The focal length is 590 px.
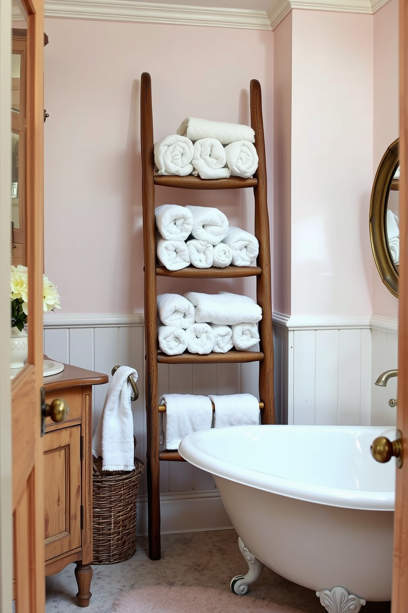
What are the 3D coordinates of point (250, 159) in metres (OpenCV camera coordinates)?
(0.20, -0.63, 2.53)

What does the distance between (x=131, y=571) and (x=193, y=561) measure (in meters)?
0.27

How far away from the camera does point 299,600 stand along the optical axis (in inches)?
86.3

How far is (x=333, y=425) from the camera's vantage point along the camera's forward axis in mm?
2512

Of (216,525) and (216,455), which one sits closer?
(216,455)

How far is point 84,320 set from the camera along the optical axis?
2.70 m

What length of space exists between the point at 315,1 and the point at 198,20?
1.77 ft

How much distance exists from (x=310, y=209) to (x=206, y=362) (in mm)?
841

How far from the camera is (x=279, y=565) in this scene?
1.93 meters

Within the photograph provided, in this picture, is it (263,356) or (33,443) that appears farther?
(263,356)

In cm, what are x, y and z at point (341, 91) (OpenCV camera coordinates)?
(62, -97, 268)

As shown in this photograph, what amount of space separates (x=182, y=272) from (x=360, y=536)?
1.23 meters

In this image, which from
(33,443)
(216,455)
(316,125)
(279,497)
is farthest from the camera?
(316,125)

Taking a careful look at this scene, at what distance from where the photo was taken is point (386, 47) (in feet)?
8.48

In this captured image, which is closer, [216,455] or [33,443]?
[33,443]

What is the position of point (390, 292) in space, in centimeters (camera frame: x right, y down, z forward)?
(81, -6, 258)

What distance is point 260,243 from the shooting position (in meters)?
2.61

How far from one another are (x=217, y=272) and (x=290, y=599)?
1295mm

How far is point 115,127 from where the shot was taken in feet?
8.93

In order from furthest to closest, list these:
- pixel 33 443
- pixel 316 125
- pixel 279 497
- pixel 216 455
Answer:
pixel 316 125
pixel 216 455
pixel 279 497
pixel 33 443

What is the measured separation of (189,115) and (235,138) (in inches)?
14.6

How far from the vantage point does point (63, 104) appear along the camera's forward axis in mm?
2668

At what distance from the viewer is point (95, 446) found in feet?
8.16
